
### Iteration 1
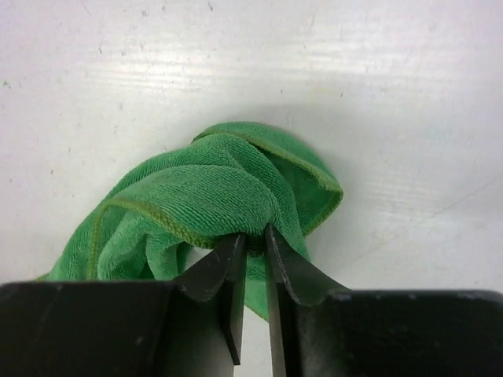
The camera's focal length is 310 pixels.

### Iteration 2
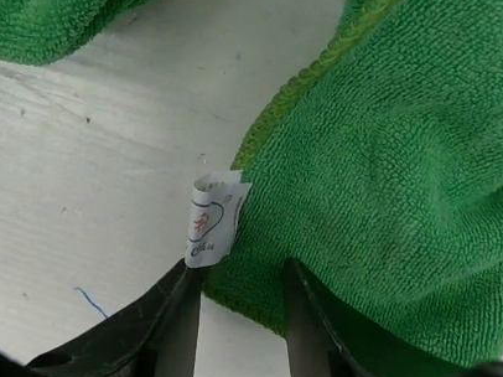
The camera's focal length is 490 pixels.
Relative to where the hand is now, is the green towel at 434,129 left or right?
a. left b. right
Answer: b
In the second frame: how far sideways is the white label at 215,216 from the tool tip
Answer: left by 0.7 centimetres
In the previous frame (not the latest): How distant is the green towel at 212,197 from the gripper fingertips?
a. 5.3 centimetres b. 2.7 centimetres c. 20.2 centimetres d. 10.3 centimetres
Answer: b
